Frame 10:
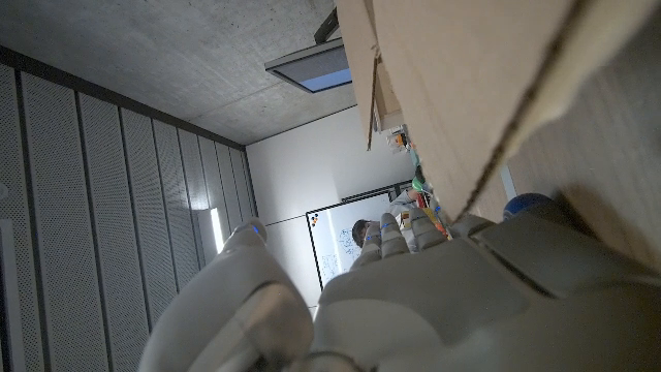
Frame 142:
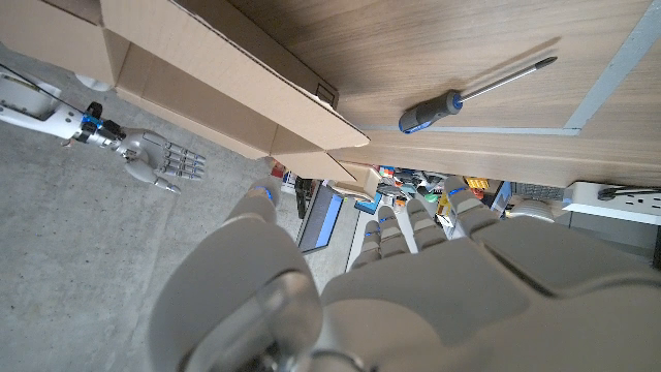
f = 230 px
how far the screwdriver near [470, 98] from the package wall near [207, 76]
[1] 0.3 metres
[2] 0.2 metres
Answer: 1
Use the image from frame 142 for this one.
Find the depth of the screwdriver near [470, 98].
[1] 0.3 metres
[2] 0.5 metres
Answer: 1
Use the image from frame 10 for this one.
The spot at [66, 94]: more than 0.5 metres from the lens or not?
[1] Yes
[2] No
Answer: 1
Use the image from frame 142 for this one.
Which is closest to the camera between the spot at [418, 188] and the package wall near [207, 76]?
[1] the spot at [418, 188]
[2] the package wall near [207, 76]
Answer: 2
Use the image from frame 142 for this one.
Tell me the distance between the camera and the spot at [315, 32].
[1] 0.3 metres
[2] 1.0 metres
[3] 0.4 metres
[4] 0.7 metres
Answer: 1
